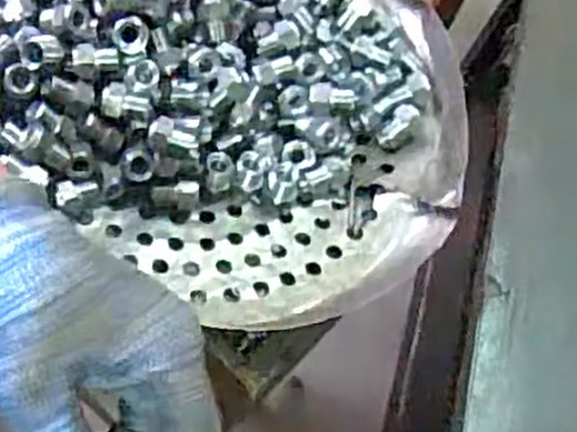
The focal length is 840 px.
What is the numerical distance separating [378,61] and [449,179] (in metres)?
0.104

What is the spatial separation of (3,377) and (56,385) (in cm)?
1.7

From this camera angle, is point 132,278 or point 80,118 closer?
point 132,278

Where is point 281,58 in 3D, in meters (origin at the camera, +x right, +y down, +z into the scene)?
(-0.005, -0.106, 0.570)

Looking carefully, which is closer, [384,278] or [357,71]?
[384,278]

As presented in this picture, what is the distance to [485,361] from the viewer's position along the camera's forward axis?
19.17 inches

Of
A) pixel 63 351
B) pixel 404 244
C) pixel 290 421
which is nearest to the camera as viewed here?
pixel 63 351

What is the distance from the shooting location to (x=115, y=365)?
0.265 meters

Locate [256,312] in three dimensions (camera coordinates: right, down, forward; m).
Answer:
(-0.020, 0.058, 0.513)

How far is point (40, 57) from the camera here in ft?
1.590

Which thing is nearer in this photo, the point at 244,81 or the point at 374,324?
the point at 244,81

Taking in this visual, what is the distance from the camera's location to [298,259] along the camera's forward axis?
547 millimetres

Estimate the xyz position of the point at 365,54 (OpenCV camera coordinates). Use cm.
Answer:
(5.3, -11.4, 60.5)

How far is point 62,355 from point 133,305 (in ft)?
0.090

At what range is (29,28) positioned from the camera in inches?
19.85

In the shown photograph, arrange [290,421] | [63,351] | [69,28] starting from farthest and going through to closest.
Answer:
[290,421] > [69,28] > [63,351]

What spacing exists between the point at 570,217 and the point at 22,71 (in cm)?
39.4

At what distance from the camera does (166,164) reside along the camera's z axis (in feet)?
1.723

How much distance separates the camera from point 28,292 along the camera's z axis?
0.259 m

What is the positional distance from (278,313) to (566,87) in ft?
2.153

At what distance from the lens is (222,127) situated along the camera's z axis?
57.0cm

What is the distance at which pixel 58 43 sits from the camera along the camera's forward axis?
0.500 m

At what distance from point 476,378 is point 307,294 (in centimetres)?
10.8
